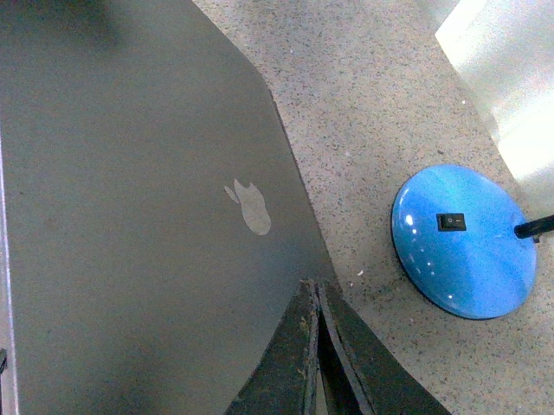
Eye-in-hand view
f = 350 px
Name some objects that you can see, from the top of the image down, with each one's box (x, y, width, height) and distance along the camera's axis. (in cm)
- blue round disc: [391, 165, 146, 154], 27.6 cm
- black rod: [514, 215, 40, 24], 27.1 cm

